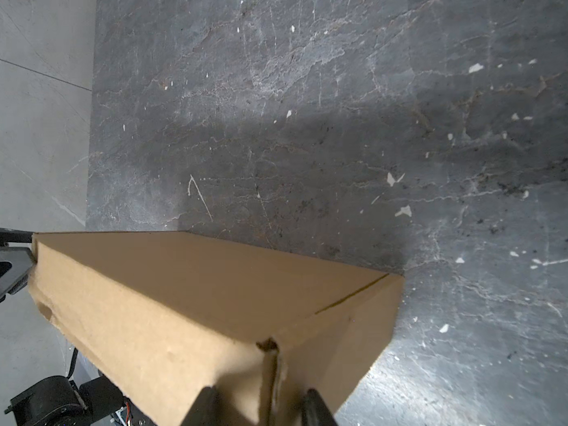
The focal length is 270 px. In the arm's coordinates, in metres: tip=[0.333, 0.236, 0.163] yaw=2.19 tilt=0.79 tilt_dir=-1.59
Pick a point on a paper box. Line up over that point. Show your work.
Paper box: pixel (186, 312)
Where the gripper would land: (256, 400)
Error right in the picture ≈ -0.027 m
Error up in the picture ≈ 0.026 m
Picture right, in the arm's axes = (cos(yaw), sin(yaw)) = (cos(2.19), sin(2.19)) = (-0.580, 0.814)
Picture up, in the arm's axes = (-sin(yaw), cos(yaw)) = (-0.814, -0.580)
Move = error right × picture right + error up × picture up = -0.027 × (-0.580, 0.814) + 0.026 × (-0.814, -0.580) = (-0.006, -0.037) m
Target = tip + move = (0.333, 0.236) + (-0.006, -0.037) = (0.327, 0.199) m
Distance to move = √((-0.006)² + (-0.037)²) = 0.037 m
Already lined up (within 0.02 m)? 0.037 ≥ 0.02, so no
